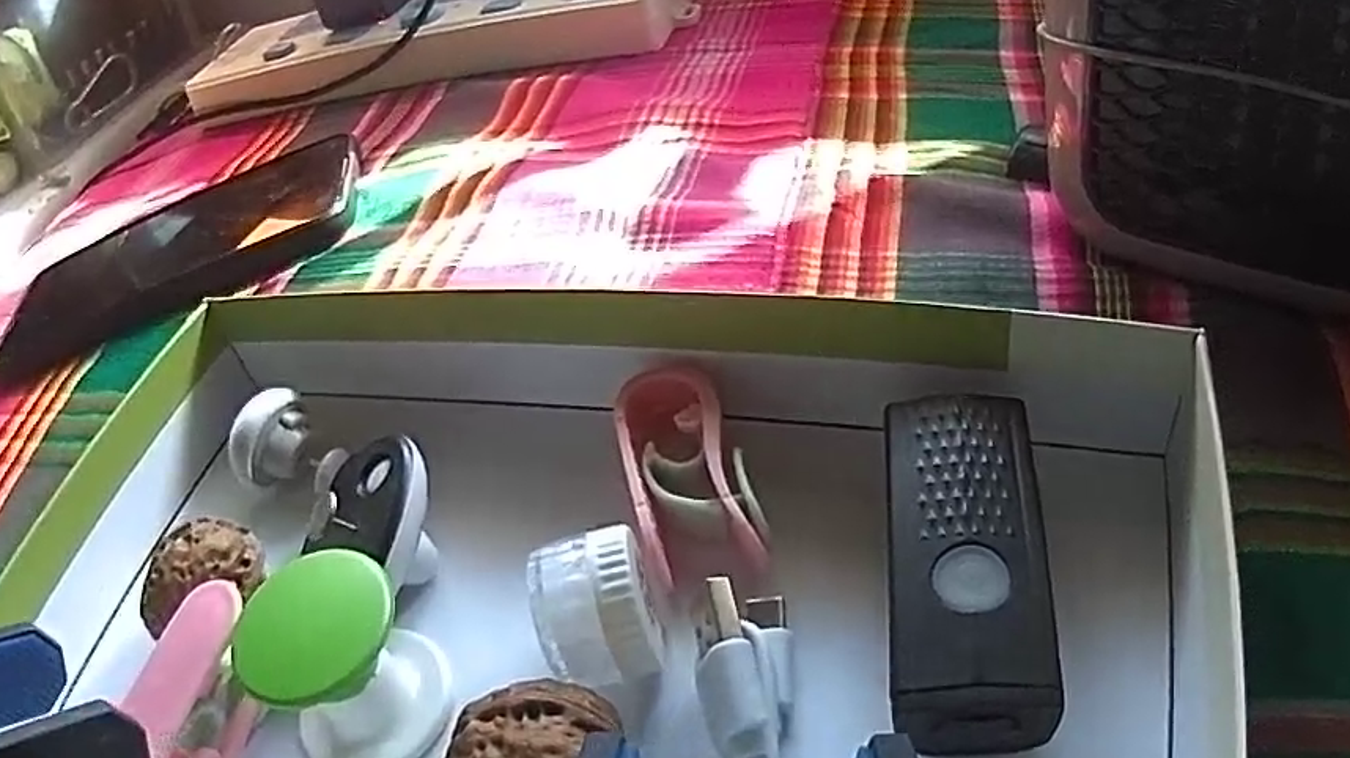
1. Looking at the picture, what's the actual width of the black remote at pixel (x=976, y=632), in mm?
26 millimeters.
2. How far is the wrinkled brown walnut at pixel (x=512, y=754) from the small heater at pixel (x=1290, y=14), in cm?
20.7 centimeters.
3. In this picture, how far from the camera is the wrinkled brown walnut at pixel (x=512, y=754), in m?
0.144 meters.
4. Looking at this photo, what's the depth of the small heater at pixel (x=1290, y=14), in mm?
158 millimeters.
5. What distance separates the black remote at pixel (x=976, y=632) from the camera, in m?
0.148 meters.
